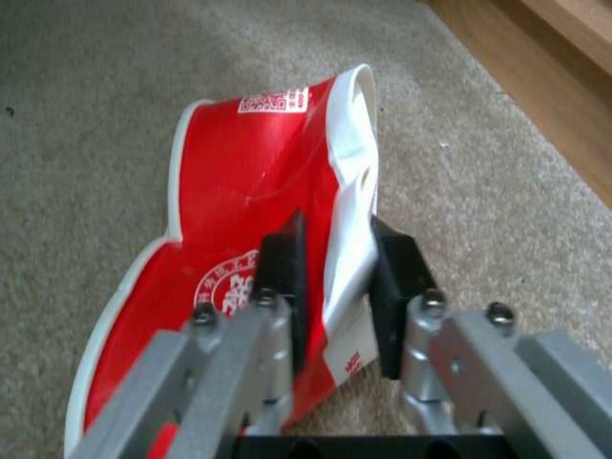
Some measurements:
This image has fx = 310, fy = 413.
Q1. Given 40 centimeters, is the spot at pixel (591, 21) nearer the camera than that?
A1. Yes

